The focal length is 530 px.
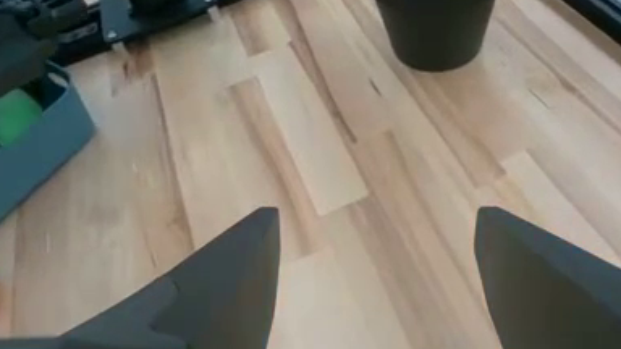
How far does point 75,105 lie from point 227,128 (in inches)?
5.23

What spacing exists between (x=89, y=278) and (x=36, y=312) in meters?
0.041

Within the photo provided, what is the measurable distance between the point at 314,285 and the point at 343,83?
0.631 feet

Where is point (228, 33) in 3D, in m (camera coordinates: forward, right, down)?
(0.549, -0.086, -0.150)

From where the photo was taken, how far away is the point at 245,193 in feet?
1.366

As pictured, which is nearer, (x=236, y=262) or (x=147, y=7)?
(x=236, y=262)

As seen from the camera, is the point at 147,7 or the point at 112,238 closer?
the point at 112,238

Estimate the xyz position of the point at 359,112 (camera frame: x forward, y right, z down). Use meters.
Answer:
(0.441, 0.042, -0.053)

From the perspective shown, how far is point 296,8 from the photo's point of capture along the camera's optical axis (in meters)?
0.550

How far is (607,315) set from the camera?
64 millimetres

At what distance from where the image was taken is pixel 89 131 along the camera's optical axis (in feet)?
1.604

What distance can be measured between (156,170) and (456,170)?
0.812 feet

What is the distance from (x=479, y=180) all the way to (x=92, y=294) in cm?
29.1

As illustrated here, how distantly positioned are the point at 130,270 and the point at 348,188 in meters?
0.171

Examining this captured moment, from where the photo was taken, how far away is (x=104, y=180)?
45.8cm

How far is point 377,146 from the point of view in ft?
1.364

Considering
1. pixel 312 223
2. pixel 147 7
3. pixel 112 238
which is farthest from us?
pixel 147 7

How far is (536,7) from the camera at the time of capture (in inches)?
18.68

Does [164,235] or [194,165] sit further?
[194,165]

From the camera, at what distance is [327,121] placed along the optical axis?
0.443 meters

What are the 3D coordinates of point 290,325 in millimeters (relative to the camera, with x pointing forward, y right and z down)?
(345, -12, 96)

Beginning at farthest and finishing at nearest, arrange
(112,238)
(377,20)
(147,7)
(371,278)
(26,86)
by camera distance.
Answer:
(147,7), (377,20), (26,86), (112,238), (371,278)

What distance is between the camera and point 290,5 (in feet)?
1.820
